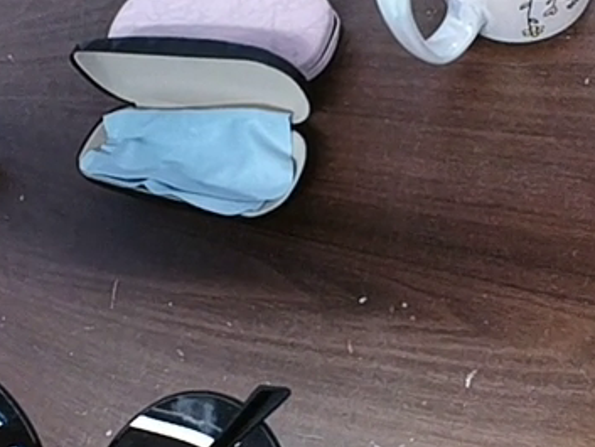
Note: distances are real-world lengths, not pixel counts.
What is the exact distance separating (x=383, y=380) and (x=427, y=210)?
0.288 ft

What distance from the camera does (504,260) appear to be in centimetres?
26.2

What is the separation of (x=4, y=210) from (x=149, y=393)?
0.205 meters

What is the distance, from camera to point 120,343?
0.340 metres

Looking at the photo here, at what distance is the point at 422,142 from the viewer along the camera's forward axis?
0.960 feet

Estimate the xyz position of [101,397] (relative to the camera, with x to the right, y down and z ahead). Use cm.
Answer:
(-12.3, 11.1, 33.8)

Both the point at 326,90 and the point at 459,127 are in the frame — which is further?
the point at 326,90

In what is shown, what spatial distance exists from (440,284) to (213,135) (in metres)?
0.153

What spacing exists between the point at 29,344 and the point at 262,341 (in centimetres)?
18.7

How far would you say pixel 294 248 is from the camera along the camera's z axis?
12.14 inches

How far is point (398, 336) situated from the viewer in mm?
275

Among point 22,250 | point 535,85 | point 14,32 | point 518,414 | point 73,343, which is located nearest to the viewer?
point 518,414

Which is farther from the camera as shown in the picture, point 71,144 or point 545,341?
point 71,144

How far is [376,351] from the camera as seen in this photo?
277mm

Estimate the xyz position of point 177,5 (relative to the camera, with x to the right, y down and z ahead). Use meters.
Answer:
(-0.075, -0.135, 0.335)

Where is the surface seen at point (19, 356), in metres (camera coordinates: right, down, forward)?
(-0.201, 0.098, 0.375)

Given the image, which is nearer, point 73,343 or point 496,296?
point 496,296

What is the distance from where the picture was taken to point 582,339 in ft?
0.782

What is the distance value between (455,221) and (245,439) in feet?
0.572

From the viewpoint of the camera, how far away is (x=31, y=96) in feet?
1.433

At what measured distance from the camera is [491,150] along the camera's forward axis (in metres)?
0.276

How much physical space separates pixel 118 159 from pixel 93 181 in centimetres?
2.1

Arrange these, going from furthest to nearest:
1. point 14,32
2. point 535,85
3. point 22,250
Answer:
point 14,32
point 22,250
point 535,85
